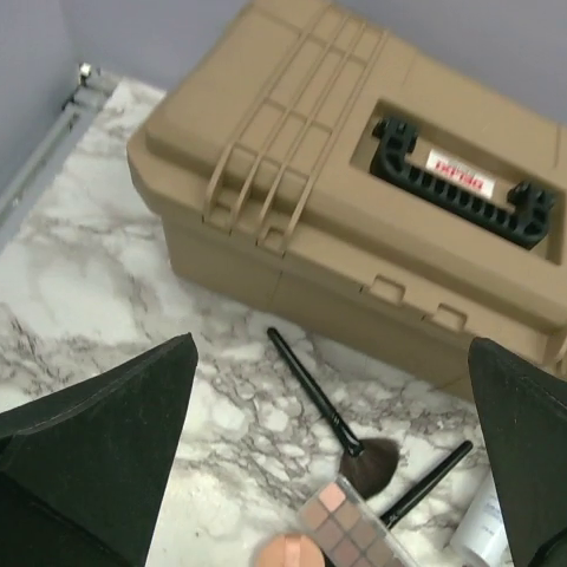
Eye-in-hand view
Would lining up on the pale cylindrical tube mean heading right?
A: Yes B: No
A: Yes

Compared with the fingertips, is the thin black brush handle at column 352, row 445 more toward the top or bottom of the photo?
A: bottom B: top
A: bottom

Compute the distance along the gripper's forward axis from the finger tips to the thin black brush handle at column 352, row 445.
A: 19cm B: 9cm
B: 9cm

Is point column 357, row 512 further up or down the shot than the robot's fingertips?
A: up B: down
B: down

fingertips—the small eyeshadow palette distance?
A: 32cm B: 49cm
A: 32cm

